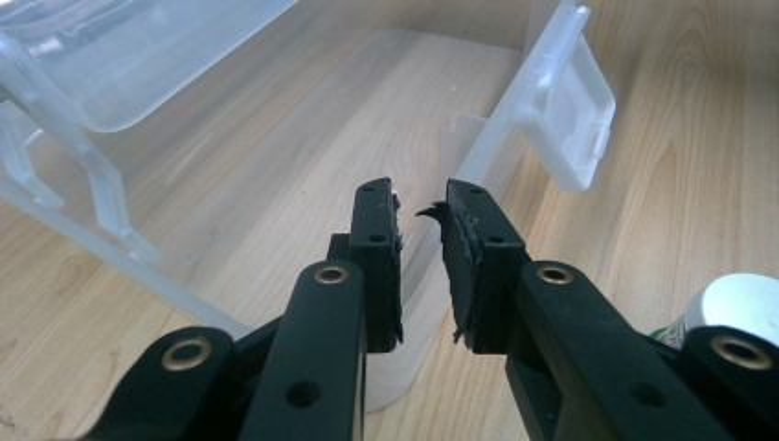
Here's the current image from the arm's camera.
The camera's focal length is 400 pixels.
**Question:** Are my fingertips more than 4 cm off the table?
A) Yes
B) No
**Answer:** A)

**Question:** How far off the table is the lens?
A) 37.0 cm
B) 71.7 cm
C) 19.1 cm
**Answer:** C)

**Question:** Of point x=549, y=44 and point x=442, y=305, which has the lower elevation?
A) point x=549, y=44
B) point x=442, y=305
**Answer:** B)

